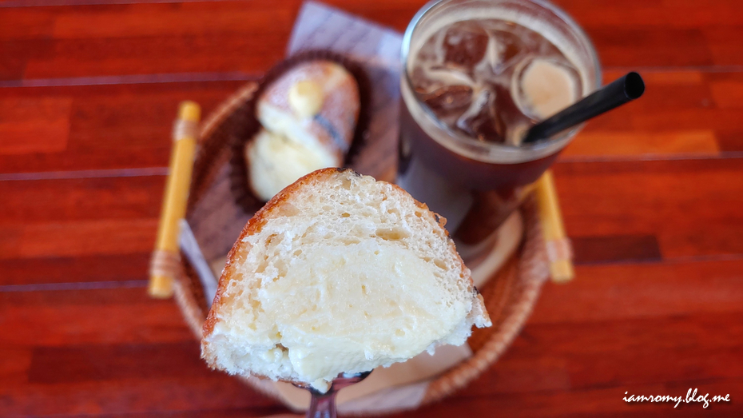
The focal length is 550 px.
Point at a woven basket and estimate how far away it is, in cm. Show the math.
Location: (498, 290)
Edge pixels: (194, 185), (523, 322)
Apparent span = sqrt((523 - 194)^2 + (322 - 185)^2) = 356 px
Actual span: about 22.4 cm
Distance = focal length * actual span / apparent span = 550 * 22.4 / 356 = 34.6 cm
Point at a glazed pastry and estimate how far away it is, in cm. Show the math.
Location: (302, 125)
Edge pixels: (256, 193), (342, 66)
Apparent span = sqrt((342 - 256)^2 + (193 - 66)^2) = 153 px
Actual span: about 9.8 cm
Distance = focal length * actual span / apparent span = 550 * 9.8 / 153 = 35.2 cm
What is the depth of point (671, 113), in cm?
41.8
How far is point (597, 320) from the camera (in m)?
0.37
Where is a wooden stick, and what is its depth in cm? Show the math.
Location: (175, 201)
Edge pixels: (159, 296), (191, 101)
Apparent span = sqrt((191 - 159)^2 + (296 - 101)^2) = 198 px
Actual span: about 11.3 cm
Distance = focal length * actual span / apparent span = 550 * 11.3 / 198 = 31.4 cm
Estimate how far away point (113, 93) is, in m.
0.42
